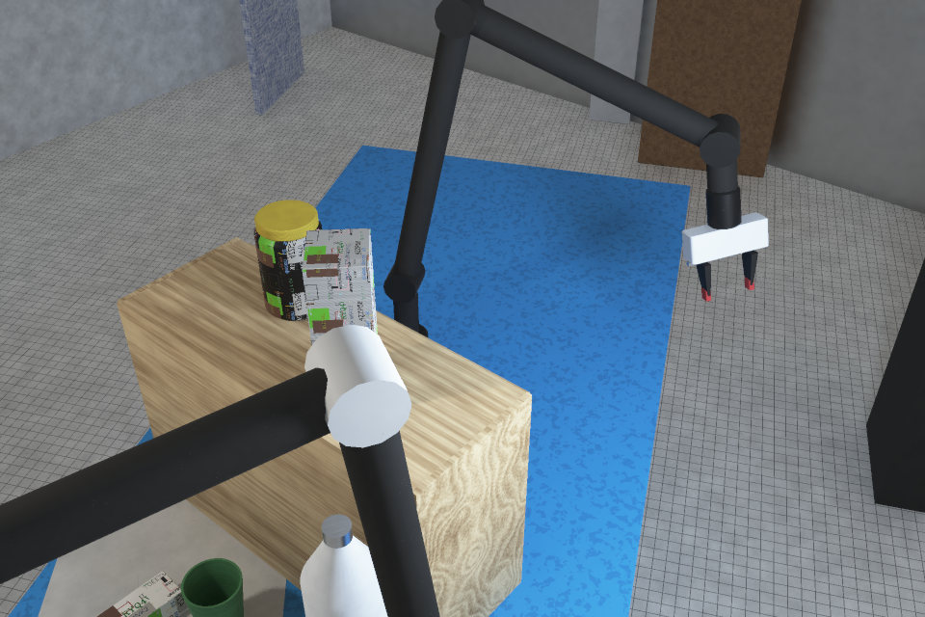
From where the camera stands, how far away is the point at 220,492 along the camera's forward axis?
50.12 inches

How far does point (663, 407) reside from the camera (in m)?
2.627

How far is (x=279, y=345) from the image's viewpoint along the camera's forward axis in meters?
1.131

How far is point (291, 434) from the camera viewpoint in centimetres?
66.4

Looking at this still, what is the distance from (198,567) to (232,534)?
0.149 metres

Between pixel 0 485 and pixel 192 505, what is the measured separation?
1304mm

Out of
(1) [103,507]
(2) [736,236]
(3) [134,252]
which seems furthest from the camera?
(3) [134,252]

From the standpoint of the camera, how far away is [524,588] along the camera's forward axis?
4.110 feet

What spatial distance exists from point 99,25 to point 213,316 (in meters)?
3.200

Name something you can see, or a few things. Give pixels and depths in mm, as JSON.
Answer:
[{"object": "jar", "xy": [283, 255], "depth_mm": 1104}]

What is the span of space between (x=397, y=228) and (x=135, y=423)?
108.3 centimetres

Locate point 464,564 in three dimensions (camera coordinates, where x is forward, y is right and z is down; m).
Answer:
(1.097, 0.003, 0.296)

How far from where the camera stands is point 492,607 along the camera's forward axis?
1.217 meters

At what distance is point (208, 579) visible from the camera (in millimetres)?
1185

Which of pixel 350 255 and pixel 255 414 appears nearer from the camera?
pixel 255 414

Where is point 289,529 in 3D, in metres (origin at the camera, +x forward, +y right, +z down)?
(1.180, -0.215, 0.275)

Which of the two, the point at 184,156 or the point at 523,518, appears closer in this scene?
the point at 523,518

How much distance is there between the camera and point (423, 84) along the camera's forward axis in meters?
4.365
